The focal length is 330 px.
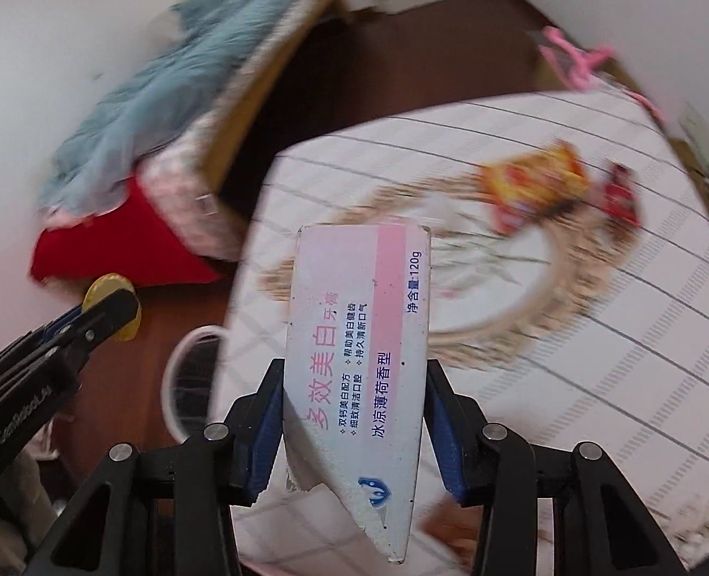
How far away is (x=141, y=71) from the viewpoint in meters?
1.56

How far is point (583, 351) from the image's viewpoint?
0.22 m

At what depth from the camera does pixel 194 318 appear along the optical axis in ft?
3.56

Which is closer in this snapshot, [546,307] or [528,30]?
[546,307]

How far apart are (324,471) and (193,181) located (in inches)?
29.21

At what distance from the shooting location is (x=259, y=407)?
0.296ft

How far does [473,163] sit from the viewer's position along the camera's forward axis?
13.51 inches

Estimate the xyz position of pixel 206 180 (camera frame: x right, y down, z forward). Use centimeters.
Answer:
(-35.7, -25.8, 72.3)

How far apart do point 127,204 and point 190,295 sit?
0.49 meters

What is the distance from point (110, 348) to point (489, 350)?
1.65 meters

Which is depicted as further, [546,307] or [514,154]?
[514,154]

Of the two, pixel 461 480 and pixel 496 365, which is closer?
pixel 461 480

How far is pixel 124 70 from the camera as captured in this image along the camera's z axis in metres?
1.68

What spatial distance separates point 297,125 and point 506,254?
4.479 feet

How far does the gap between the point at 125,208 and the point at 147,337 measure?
633mm

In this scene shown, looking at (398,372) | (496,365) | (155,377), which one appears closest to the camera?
(398,372)

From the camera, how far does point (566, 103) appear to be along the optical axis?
1.068ft

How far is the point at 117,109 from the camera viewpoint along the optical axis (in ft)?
4.31

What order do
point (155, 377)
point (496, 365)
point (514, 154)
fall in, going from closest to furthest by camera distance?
point (496, 365), point (514, 154), point (155, 377)

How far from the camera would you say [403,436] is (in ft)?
0.32

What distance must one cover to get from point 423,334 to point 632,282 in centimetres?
25.2

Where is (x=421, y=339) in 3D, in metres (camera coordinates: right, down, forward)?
(0.021, 0.016, 0.102)

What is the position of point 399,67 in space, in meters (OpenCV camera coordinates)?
(0.214, -1.035, 1.314)
